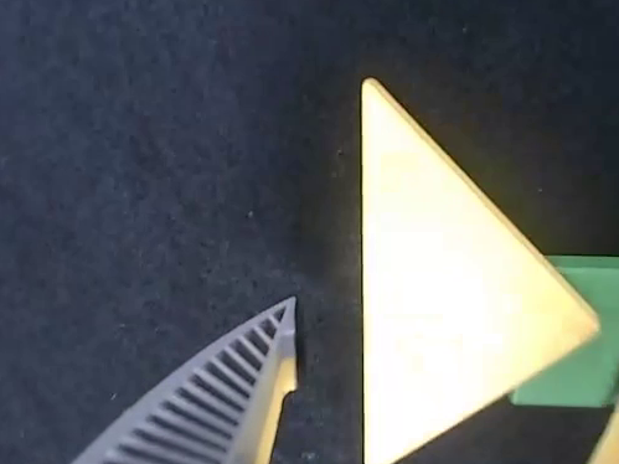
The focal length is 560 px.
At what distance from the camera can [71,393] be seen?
0.436 feet

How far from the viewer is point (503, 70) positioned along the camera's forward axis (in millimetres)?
104

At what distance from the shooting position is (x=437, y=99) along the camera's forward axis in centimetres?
10.7

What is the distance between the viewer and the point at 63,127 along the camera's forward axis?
11.1 centimetres

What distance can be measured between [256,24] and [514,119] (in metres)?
0.052

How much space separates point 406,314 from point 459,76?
0.047 meters

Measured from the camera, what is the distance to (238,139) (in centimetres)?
11.0

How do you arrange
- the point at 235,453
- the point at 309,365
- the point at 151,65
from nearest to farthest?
the point at 235,453 → the point at 151,65 → the point at 309,365

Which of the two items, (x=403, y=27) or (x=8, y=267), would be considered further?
(x=8, y=267)

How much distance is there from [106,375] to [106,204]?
4.1 cm

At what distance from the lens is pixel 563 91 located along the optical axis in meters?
0.105

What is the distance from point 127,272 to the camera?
0.398 ft

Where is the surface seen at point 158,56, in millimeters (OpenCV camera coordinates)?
(-28, -32, 105)

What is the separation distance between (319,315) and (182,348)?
1.24 inches

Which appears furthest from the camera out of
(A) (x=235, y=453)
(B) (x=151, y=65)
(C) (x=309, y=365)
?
(C) (x=309, y=365)

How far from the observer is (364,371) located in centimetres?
12.2

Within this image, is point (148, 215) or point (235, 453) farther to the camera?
point (148, 215)

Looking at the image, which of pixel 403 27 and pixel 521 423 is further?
pixel 521 423

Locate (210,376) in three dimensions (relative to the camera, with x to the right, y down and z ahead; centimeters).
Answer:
(-1.7, 2.5, 10.1)

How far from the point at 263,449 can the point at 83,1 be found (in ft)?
0.281

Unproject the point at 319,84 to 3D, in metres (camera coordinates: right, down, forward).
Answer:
(0.002, -0.028, 0.106)

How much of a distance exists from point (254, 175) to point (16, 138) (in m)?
0.047

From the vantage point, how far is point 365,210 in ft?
0.362
